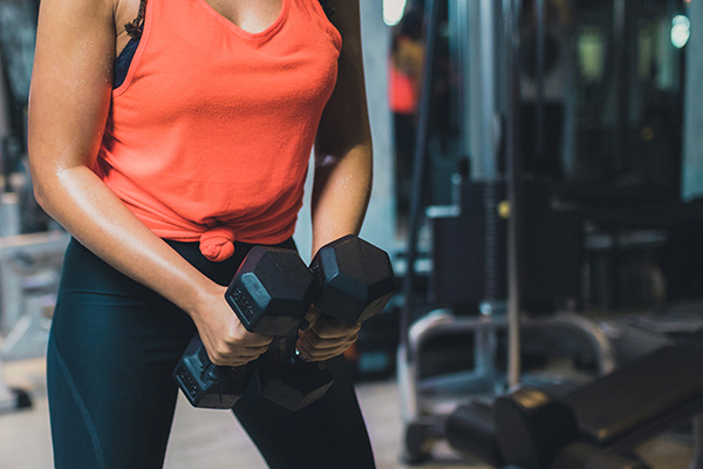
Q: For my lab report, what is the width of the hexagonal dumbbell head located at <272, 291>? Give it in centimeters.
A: 9.8
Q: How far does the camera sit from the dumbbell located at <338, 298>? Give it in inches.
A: 43.6
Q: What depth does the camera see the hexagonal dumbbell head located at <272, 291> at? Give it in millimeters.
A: 1050
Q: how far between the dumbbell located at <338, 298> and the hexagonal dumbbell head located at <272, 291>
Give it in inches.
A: 3.7
